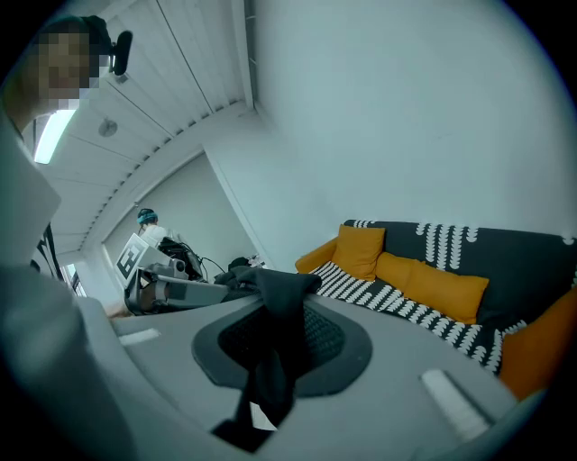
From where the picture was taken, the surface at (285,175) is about one hundred ninety-two centimetres away.
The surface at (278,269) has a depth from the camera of two hundred twelve centimetres.
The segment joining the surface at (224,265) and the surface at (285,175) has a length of one hundred seventy-nine centimetres.
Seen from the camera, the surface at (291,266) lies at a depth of two hundred thirteen centimetres.
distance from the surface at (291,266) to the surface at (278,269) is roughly twenty-two centimetres
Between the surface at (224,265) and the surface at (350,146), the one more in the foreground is the surface at (350,146).
